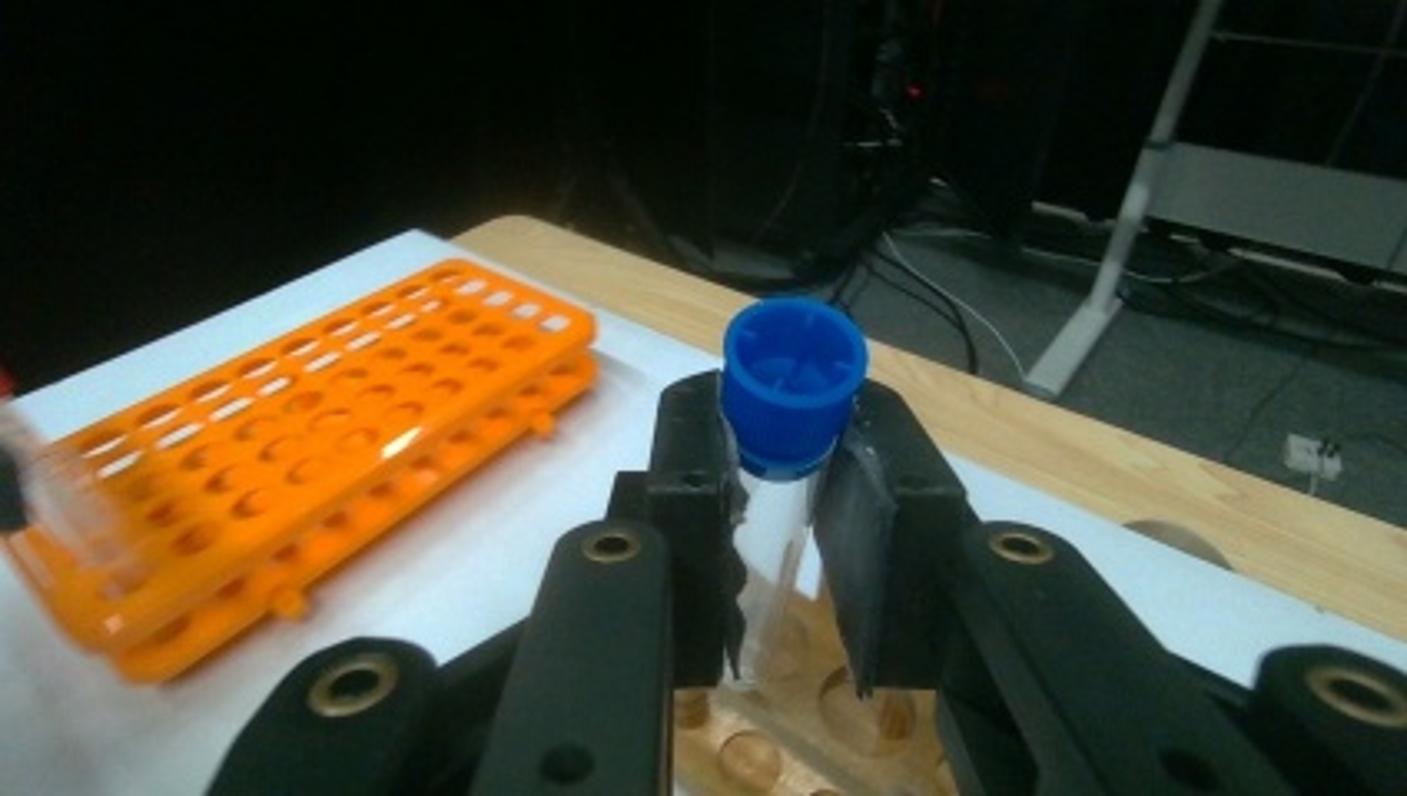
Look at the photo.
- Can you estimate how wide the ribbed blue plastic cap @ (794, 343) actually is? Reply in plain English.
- The physical width of the ribbed blue plastic cap @ (794, 343) comes out to 0.013 metres.
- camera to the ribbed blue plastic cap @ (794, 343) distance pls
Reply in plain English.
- From the lens, the ribbed blue plastic cap @ (794, 343) is about 0.074 metres away.
